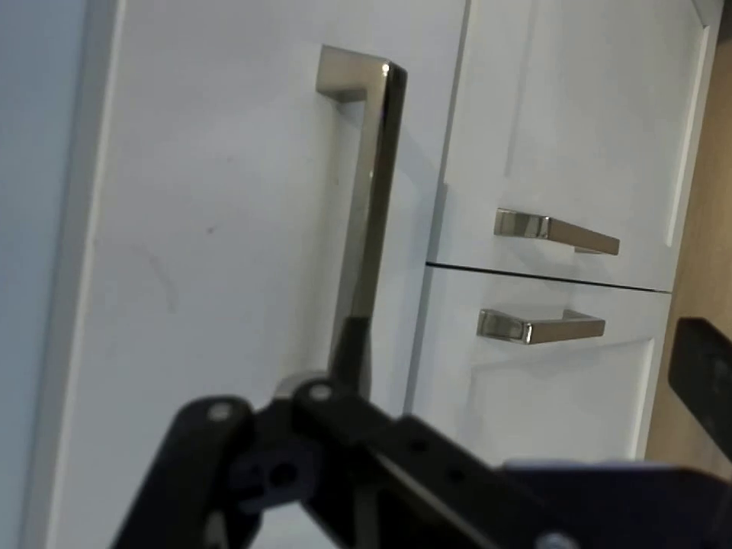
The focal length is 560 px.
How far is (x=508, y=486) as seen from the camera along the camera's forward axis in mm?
78

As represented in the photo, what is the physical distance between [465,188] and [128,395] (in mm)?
194

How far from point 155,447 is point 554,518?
0.140 metres

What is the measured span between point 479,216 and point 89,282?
0.210 metres

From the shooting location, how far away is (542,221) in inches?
12.34

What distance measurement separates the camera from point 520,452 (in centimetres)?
41.2

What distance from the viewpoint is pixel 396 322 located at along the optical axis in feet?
0.870

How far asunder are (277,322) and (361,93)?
0.088m

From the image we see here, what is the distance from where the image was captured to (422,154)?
0.861 feet

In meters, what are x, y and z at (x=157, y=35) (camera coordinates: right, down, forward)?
(-0.058, -0.067, 0.161)

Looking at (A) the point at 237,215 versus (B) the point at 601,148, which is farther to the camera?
(B) the point at 601,148

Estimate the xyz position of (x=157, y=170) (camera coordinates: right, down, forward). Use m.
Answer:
(-0.059, -0.030, 0.167)

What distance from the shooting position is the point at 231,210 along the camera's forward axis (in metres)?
0.186

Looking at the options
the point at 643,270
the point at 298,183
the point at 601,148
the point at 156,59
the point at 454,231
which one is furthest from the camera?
the point at 643,270

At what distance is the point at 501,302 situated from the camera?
34.9cm

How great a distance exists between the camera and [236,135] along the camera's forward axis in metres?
0.184

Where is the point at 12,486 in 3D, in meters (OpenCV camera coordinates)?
(-0.096, 0.058, 0.161)

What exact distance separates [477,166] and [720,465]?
74.0 centimetres

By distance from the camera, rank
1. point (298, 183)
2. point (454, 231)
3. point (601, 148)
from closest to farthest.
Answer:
point (298, 183)
point (454, 231)
point (601, 148)

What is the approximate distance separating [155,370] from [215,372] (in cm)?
2.1

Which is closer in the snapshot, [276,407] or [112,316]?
[276,407]

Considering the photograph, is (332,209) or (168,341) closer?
(168,341)

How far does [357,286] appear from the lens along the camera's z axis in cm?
19.6
